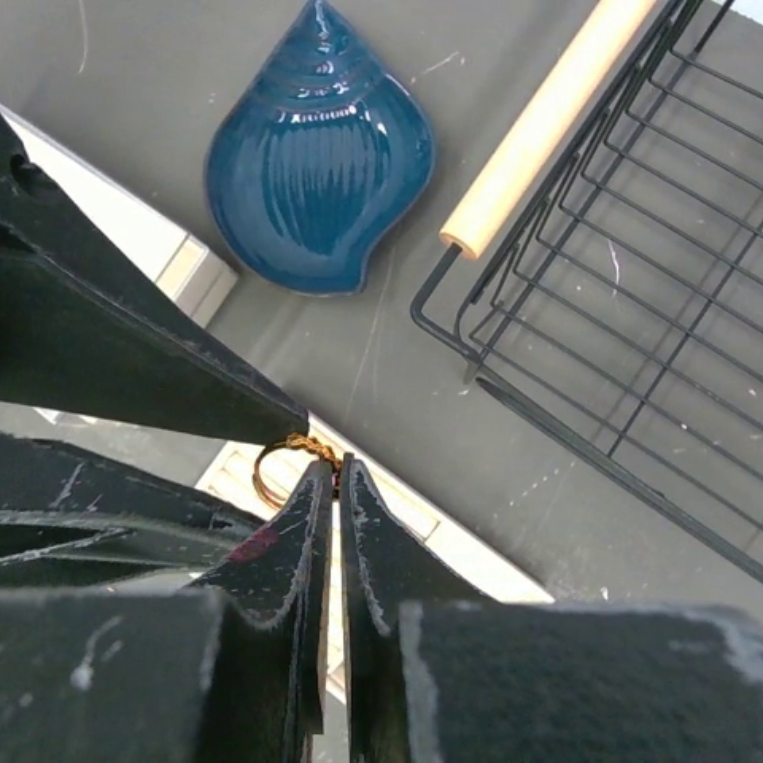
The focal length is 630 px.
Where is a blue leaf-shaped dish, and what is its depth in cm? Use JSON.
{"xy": [320, 158], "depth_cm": 44.8}
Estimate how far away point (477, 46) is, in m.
0.453
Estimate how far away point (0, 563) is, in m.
0.117
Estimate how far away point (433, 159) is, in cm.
42.1
